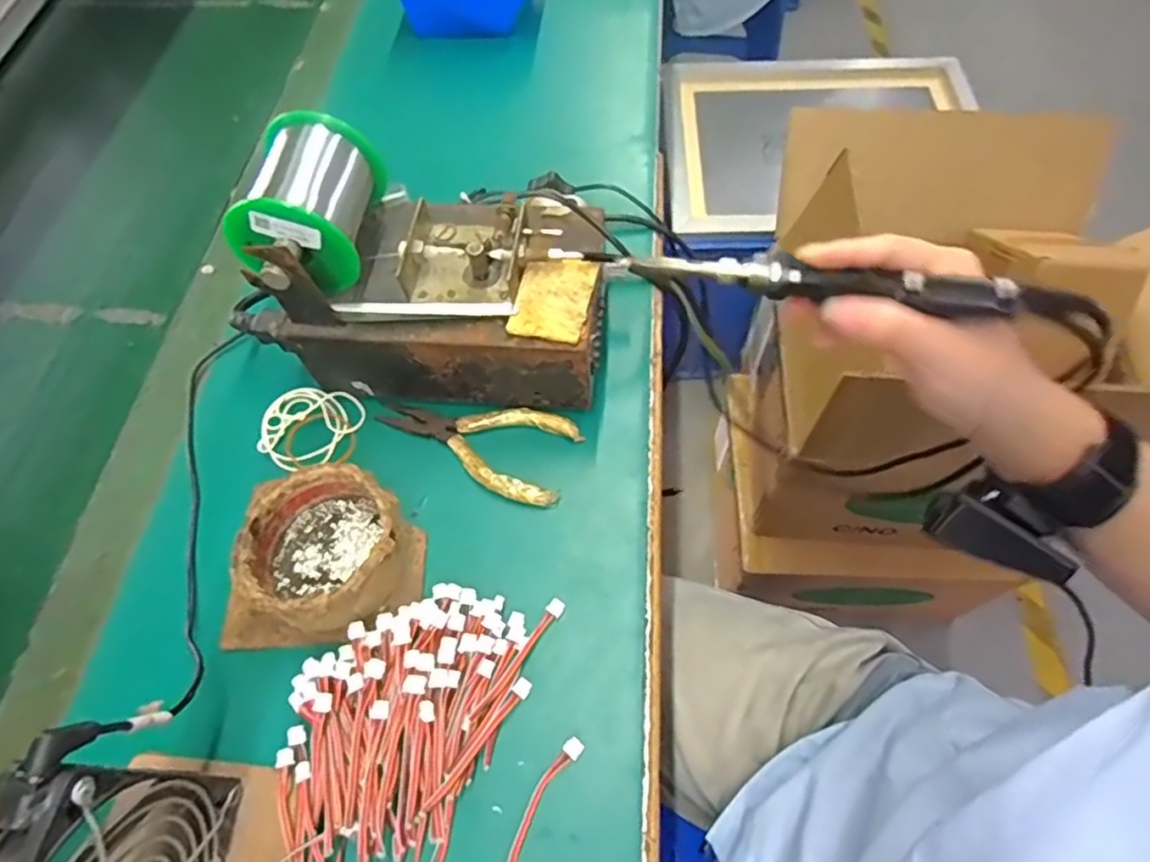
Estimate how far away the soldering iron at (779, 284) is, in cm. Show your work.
Edge pixels: (541, 257), (1017, 305)
Physical size across the view ~ 22.6 cm
Size in the image = sqrt((1017 - 541)**2 + (305 - 257)**2) = 478 px
Focal length ~ 650 px
Depth = focal length * physical size / size in the image = 650 * 22.6 / 478 = 30.7 cm
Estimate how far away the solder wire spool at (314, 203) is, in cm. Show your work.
Edge pixels: (307, 110), (254, 270)
Physical size across the view ~ 9.5 cm
Size in the image = sqrt((307 - 254)**2 + (270 - 110)**2) = 169 px
Depth = focal length * physical size / size in the image = 650 * 9.5 / 169 = 36.5 cm
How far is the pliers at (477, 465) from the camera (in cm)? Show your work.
Edge pixels: (377, 419), (559, 497)
Physical size across the view ~ 12.4 cm
Size in the image = sqrt((559 - 377)**2 + (497 - 419)**2) = 198 px
Depth = focal length * physical size / size in the image = 650 * 12.4 / 198 = 40.7 cm
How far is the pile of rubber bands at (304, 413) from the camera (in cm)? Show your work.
Edge pixels: (260, 422), (364, 422)
Physical size across the view ~ 6.7 cm
Size in the image = 364 - 260 = 104 px
Depth = focal length * physical size / size in the image = 650 * 6.7 / 104 = 41.9 cm
